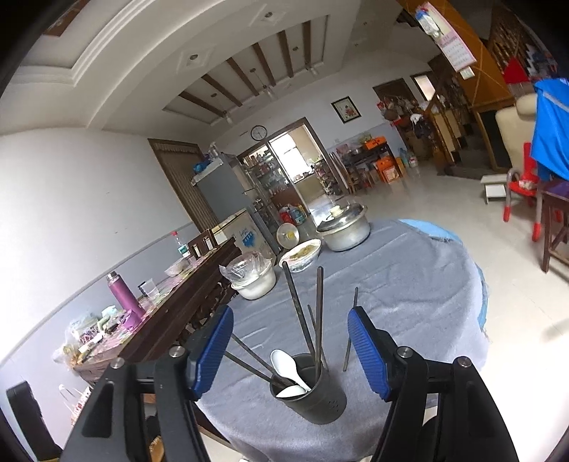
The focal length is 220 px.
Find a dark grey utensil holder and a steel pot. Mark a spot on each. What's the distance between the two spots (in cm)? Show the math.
Dark grey utensil holder: at (323, 404), depth ≈ 23.7 cm
Steel pot: at (346, 230), depth ≈ 73.8 cm
Offset across the image ≈ 31.9 cm
Depth offset = 73.8 - 23.7 = 50.1 cm
Total distance = √(offset across the image² + depth offset²) = √(31.9² + 50.1²) = 59.4 cm
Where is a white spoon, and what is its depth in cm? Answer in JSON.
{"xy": [295, 390], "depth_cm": 23.1}
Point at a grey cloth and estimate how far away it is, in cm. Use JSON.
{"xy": [419, 284], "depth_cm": 41.1}
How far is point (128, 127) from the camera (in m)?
1.945
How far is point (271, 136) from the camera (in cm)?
452.0
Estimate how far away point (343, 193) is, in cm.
481.3
